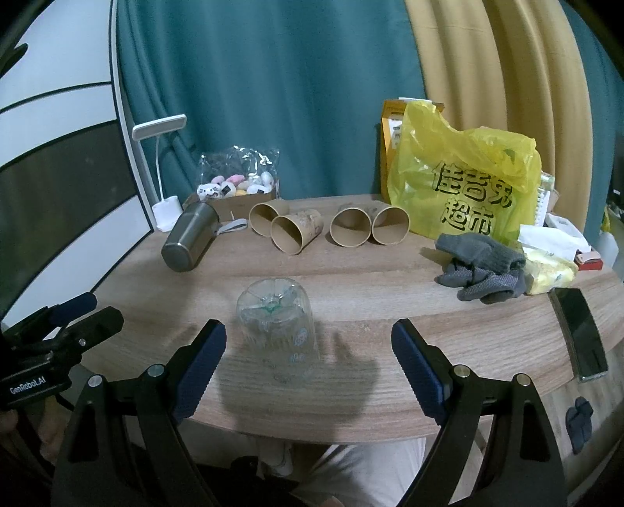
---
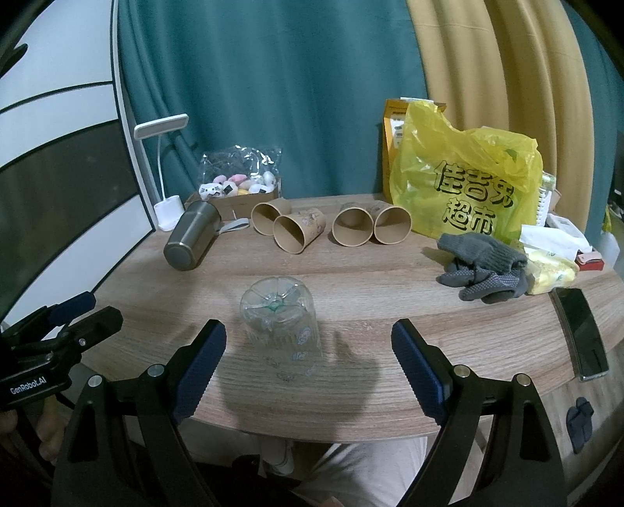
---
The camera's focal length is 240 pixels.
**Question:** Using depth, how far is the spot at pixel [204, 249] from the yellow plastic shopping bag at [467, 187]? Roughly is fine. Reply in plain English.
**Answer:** It comes to 0.52 meters.

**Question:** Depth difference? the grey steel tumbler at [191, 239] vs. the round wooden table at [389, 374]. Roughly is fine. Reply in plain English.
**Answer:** 0.19 meters, approximately.

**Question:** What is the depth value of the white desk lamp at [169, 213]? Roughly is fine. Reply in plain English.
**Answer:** Estimated at 0.61 meters.

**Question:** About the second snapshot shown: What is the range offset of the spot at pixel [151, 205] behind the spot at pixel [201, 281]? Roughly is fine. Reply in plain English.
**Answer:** Close to 0.21 meters.

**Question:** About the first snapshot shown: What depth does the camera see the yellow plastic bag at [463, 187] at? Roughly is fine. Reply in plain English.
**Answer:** 0.35 meters from the camera.

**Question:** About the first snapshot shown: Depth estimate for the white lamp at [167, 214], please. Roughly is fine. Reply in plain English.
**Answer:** Estimated at 0.61 meters.

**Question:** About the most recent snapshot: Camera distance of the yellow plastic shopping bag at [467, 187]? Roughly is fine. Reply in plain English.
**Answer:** It's roughly 0.35 meters from the lens.

